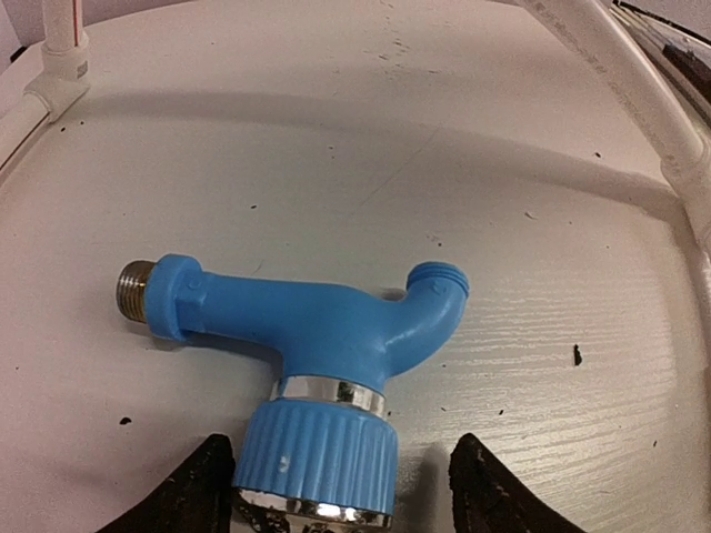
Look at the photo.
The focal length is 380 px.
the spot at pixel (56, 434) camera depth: 3.8 in
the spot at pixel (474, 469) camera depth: 3.0 in
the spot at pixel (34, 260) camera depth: 5.3 in
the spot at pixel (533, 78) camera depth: 8.4 in
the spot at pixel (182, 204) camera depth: 5.9 in
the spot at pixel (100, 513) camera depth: 3.3 in
